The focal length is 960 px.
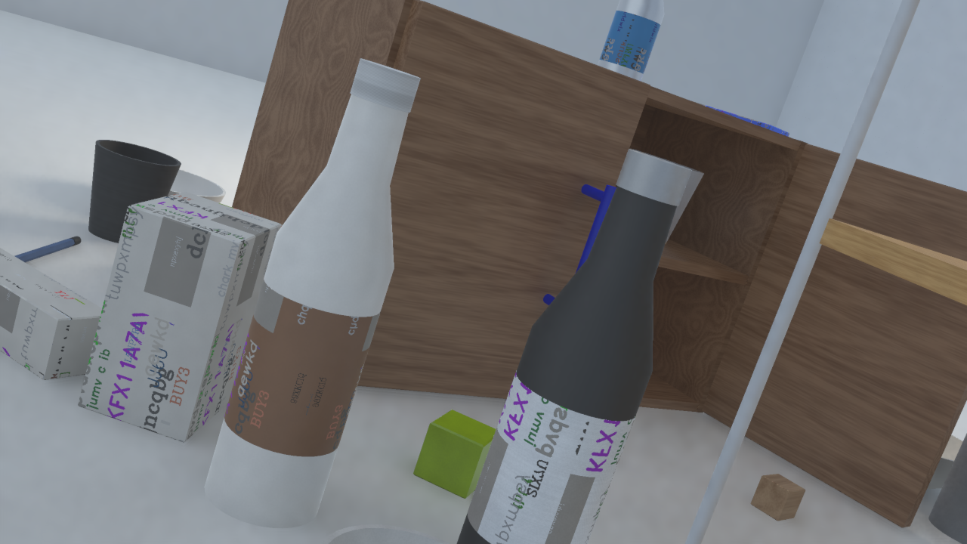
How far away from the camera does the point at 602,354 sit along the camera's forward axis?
0.425 m

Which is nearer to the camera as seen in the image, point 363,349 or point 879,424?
point 363,349

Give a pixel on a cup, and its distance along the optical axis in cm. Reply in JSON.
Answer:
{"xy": [125, 183], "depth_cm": 83.9}

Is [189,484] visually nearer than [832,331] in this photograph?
Yes

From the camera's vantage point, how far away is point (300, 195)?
72.1cm

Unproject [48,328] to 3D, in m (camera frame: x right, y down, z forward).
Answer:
(-0.248, 0.032, 0.549)

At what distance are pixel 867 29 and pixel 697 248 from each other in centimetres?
363.3

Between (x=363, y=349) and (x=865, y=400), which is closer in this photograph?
(x=363, y=349)

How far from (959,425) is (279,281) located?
1133 millimetres

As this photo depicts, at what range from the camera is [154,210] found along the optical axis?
0.519 metres

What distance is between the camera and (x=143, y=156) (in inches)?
35.44

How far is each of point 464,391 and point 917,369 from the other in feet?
1.223

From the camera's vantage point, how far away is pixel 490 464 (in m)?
0.455

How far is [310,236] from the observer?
17.76 inches

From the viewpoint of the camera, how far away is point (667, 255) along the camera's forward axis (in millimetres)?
863

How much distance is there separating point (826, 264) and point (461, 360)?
0.350 metres

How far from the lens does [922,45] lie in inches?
154.83

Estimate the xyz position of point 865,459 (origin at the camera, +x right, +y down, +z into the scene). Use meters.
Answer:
(0.323, 0.158, 0.814)
